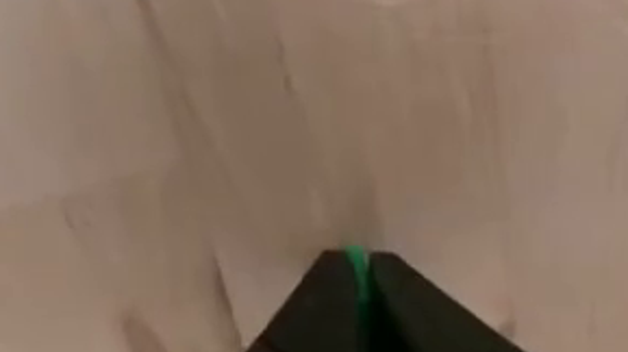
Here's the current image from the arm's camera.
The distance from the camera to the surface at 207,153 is 102 mm.
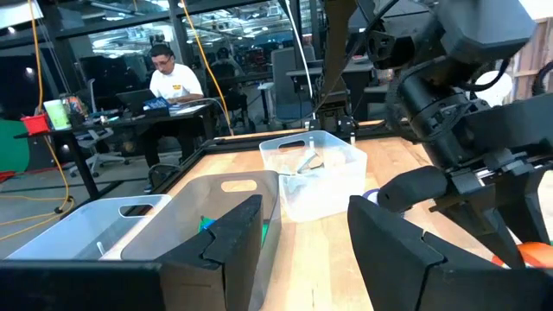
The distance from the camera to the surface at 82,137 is 3583 mm.
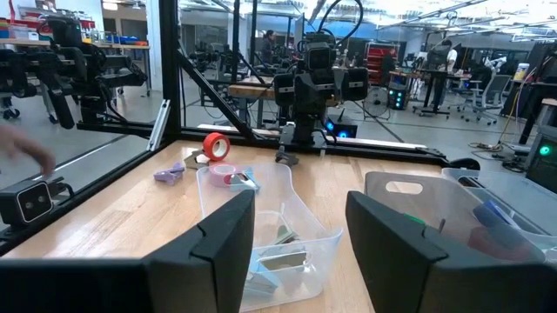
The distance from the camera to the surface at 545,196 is 543 mm.
